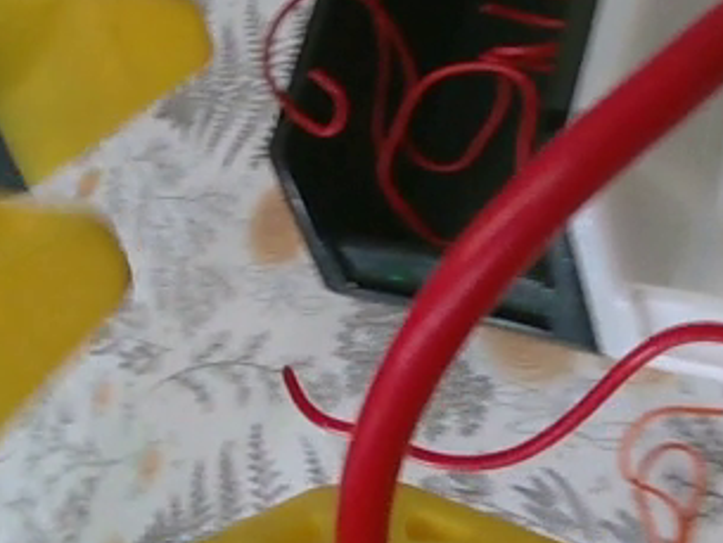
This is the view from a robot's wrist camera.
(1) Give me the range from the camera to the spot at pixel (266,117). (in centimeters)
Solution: 46 centimeters
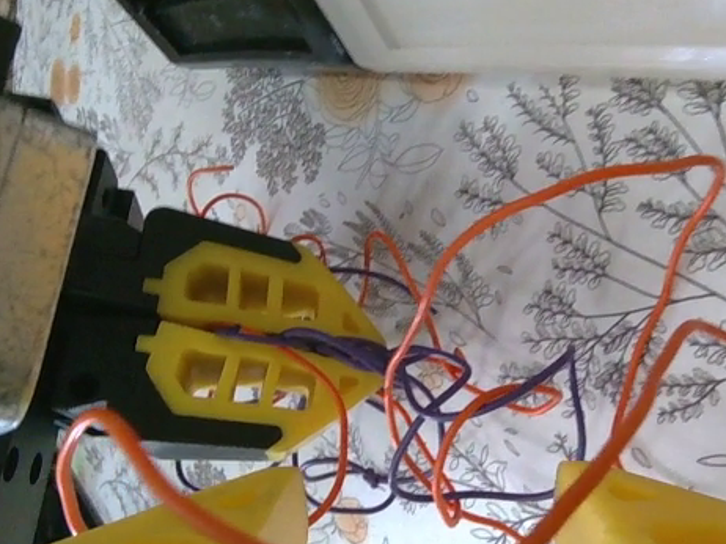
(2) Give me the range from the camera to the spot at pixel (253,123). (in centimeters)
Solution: 27 centimeters
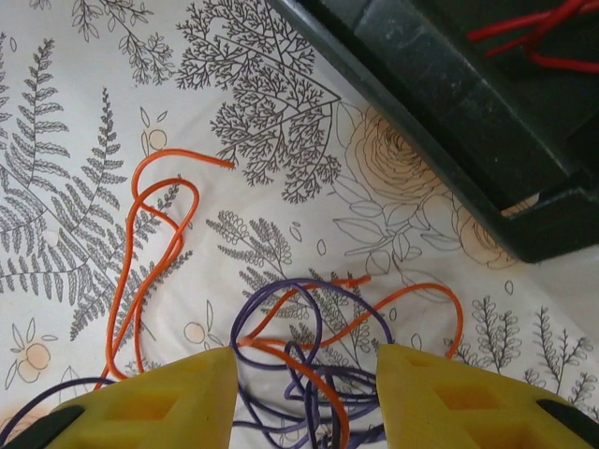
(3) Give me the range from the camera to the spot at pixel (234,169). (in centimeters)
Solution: 13 centimeters
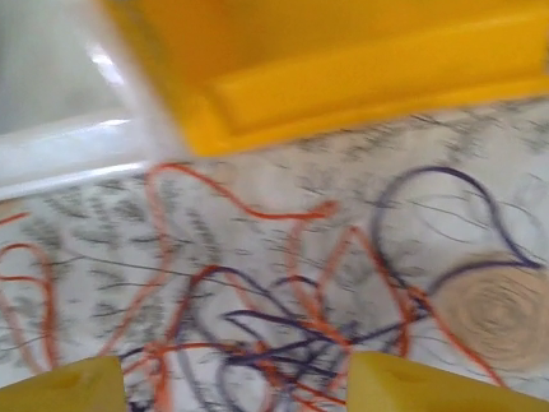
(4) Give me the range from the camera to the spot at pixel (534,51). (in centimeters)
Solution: 13 centimeters
